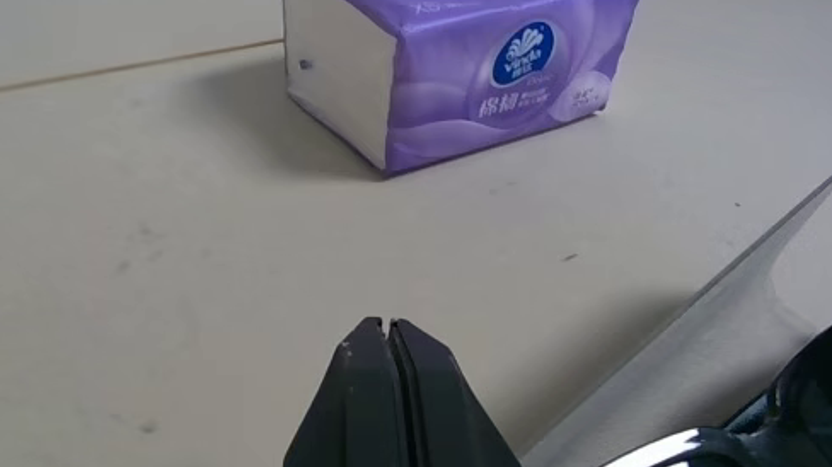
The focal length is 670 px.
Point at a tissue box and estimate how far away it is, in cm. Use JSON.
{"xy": [483, 53], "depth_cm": 25.1}
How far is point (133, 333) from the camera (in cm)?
21.1
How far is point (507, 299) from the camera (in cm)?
22.2
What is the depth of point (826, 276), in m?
0.231
